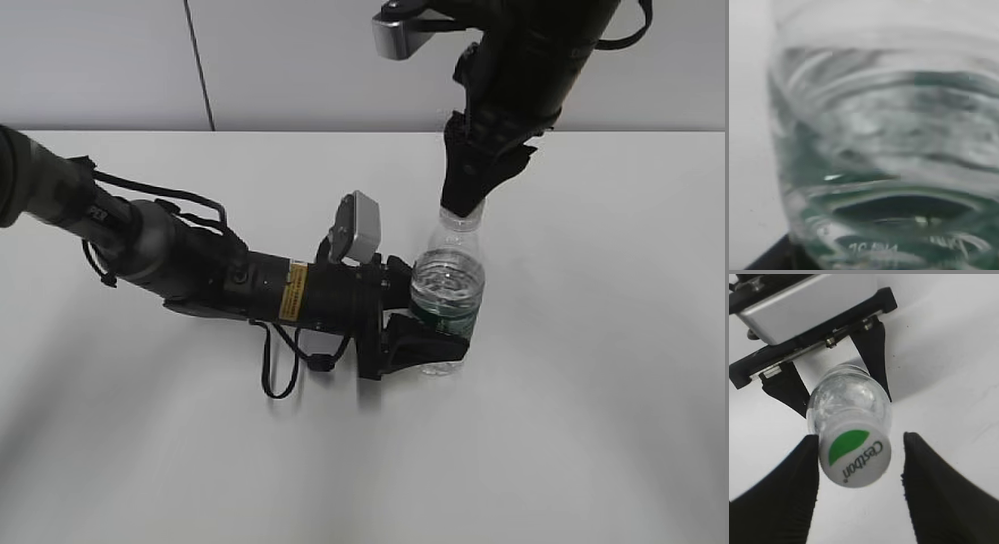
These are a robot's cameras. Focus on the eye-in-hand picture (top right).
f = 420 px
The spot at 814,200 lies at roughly 17.3 cm from the camera.
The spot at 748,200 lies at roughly 17.2 cm from the camera.
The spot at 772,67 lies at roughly 27.3 cm from the camera.
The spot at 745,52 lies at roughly 28.3 cm from the camera.
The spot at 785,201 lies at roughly 17.3 cm from the camera.
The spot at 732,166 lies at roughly 18.8 cm from the camera.
